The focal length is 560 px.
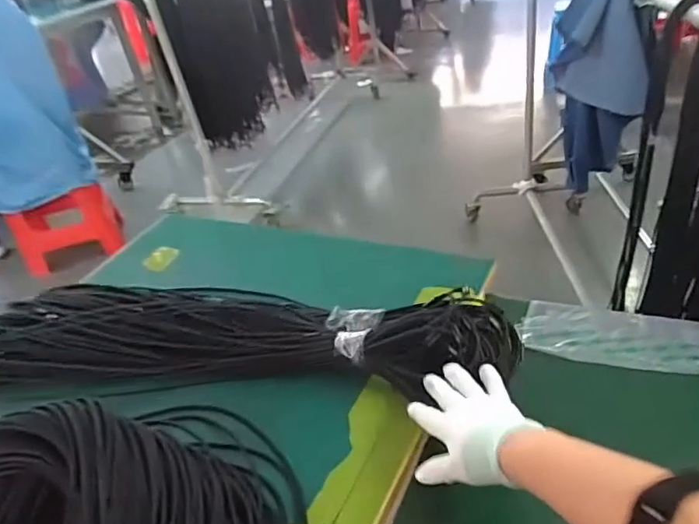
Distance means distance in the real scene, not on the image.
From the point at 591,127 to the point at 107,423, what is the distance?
1315mm

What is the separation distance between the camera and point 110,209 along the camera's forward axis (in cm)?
266.4

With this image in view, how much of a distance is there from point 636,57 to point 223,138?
1768 millimetres

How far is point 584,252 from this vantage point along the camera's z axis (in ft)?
7.447

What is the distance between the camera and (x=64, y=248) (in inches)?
96.54

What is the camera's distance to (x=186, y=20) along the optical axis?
8.001 ft

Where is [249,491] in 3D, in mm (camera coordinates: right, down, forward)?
(-89, 212, 509)

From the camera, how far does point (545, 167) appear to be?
2481mm

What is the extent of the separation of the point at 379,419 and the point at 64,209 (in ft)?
7.464

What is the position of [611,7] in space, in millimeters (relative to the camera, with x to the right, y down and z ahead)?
(583, -551, 1254)

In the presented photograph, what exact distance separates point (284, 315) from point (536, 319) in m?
0.322

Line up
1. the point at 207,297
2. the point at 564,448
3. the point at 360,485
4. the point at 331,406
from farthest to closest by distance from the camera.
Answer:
the point at 207,297, the point at 331,406, the point at 360,485, the point at 564,448

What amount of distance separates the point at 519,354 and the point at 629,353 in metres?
0.157

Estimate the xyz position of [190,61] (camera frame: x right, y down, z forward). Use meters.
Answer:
(-0.587, -0.750, 2.481)

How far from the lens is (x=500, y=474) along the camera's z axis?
41.0 centimetres

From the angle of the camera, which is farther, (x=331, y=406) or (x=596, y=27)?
(x=596, y=27)

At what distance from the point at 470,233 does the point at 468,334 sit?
6.052 ft

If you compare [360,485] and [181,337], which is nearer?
[360,485]

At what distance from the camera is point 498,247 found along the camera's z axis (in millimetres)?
2247

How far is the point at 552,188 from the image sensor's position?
2427 mm

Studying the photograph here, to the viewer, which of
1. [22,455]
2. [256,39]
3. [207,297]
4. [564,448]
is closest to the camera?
[564,448]

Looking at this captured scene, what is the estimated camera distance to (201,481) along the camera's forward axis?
1.541ft

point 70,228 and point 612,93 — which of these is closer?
point 612,93
